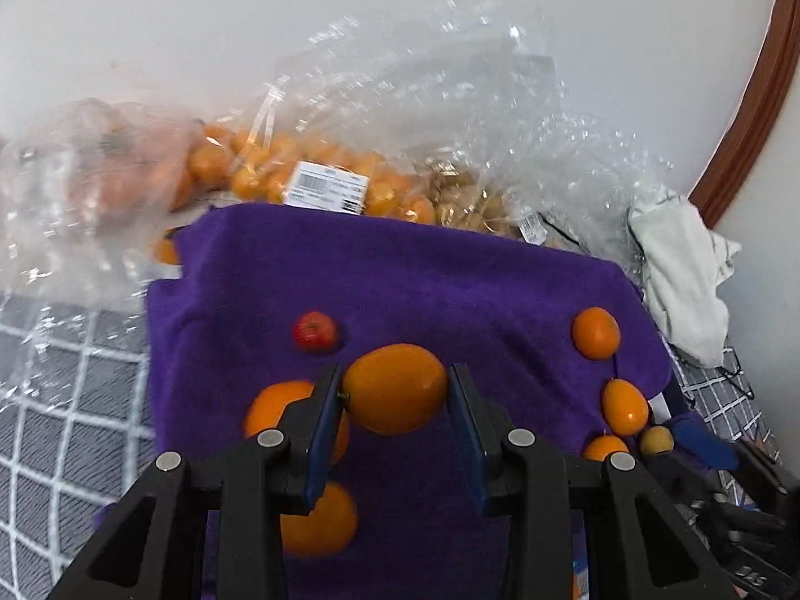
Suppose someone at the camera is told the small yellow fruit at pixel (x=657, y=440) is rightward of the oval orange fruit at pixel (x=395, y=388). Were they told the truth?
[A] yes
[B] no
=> A
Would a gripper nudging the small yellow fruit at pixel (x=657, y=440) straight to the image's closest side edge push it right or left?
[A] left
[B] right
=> B
